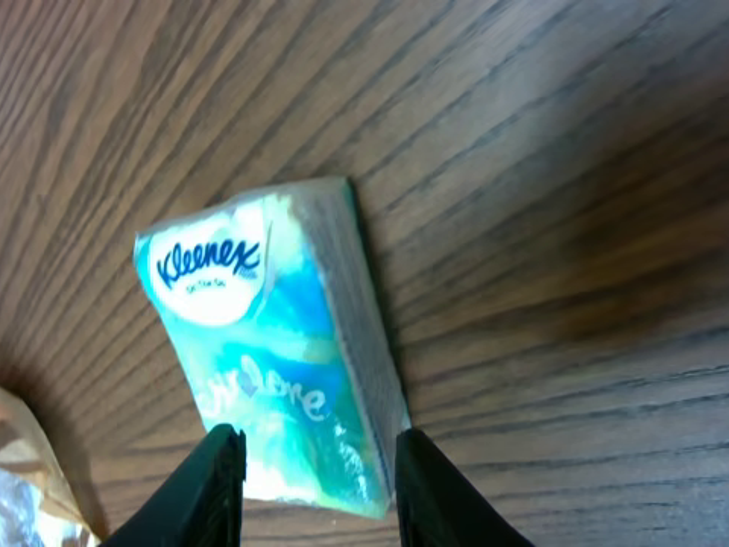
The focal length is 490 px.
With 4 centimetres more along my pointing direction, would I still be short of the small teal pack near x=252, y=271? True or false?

false

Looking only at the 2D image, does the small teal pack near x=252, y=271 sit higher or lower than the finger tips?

higher

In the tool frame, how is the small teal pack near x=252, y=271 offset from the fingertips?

left: 1.6 centimetres / up: 2.9 centimetres / forward: 2.1 centimetres

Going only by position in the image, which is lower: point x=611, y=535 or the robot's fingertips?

point x=611, y=535

